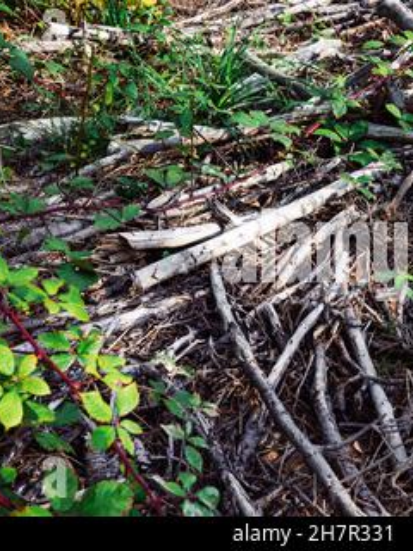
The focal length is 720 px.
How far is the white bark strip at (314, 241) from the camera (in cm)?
256.0
